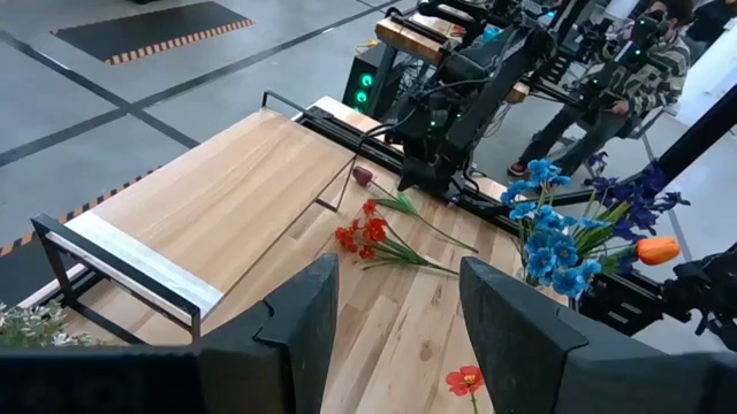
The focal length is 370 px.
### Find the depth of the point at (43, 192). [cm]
158

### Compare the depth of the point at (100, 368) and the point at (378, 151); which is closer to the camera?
point at (100, 368)

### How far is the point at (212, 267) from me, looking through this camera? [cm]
43

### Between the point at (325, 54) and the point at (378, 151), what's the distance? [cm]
272

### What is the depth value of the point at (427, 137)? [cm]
68

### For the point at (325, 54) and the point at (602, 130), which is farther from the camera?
point at (325, 54)

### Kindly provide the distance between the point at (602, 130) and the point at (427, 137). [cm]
251

